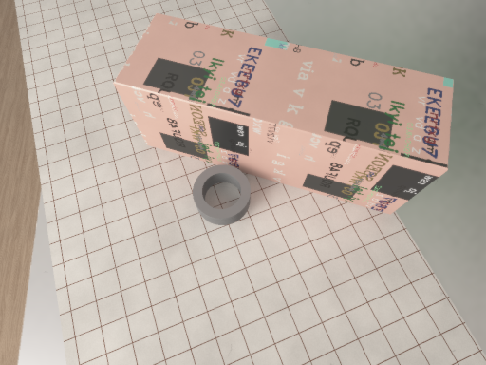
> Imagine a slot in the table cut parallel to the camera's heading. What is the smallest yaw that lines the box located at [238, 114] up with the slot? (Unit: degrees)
71°
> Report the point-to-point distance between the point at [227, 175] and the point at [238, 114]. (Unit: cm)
7 centimeters
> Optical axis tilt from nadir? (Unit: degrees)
24°
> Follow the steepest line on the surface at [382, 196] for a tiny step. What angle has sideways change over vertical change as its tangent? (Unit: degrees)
0°
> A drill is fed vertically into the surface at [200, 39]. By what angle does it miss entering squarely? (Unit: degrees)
0°
